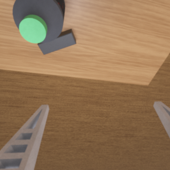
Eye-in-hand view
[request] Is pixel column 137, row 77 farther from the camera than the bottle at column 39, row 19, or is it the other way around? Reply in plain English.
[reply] Pixel column 137, row 77 is the farther one.
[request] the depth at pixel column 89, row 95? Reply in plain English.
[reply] About 1.593 m.
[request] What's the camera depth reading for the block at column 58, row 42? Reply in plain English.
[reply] I'd say 0.296 m.
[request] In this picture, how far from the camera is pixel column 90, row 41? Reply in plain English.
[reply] The camera is 0.325 m from pixel column 90, row 41.
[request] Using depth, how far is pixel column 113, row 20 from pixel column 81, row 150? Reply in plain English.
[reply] Roughly 2.702 m.
